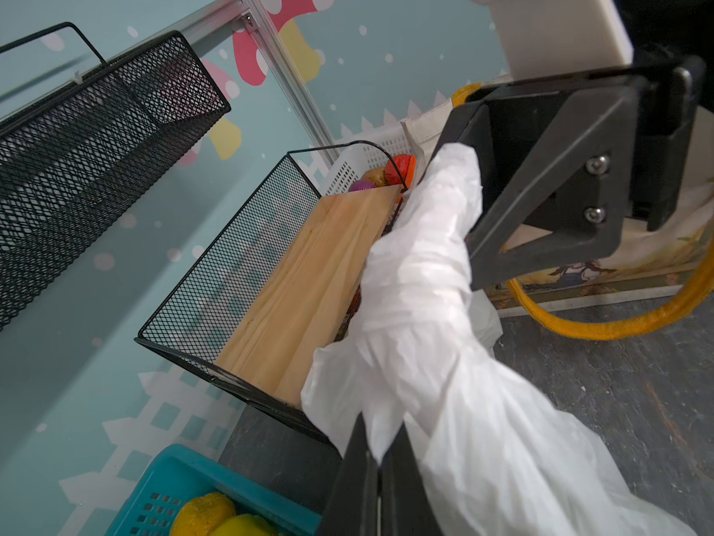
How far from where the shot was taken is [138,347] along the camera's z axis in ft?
1.470

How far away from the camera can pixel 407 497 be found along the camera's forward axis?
6.2 centimetres

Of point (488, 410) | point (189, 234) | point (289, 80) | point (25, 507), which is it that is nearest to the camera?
point (488, 410)

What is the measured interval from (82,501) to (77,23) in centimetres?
55.8

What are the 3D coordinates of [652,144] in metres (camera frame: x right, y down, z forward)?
(0.111, -0.043, 0.103)

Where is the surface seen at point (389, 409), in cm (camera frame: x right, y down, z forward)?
(0.8, 3.1, 7.1)

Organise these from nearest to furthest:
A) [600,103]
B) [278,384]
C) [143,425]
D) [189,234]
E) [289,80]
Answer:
[600,103]
[278,384]
[143,425]
[189,234]
[289,80]

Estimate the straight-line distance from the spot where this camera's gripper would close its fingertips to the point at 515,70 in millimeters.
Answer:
166

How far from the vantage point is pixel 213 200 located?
54.0 cm

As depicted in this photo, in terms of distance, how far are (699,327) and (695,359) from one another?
0.121 feet

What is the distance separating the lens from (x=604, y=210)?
110 millimetres

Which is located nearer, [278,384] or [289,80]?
[278,384]

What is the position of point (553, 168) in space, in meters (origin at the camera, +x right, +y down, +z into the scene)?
(0.067, -0.032, 0.096)

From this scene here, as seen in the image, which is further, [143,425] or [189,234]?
[189,234]

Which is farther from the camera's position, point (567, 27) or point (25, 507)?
point (25, 507)

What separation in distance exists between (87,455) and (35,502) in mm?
49

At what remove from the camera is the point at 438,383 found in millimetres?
63

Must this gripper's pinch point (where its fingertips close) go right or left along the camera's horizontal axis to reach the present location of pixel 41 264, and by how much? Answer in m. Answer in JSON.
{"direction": "left", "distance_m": 0.255}

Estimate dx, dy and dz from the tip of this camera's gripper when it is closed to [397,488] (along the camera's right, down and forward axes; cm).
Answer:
(0.2, -0.4, -3.1)

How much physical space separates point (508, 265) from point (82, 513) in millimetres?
559

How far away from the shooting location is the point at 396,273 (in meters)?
0.074

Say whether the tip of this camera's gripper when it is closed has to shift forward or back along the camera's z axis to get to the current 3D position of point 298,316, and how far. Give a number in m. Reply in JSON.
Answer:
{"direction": "forward", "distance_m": 0.248}

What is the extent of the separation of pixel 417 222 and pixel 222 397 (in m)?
0.563

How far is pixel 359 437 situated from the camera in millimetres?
81

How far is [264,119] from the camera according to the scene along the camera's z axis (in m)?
0.628

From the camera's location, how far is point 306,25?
0.581m

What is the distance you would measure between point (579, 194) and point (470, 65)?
53.3 centimetres
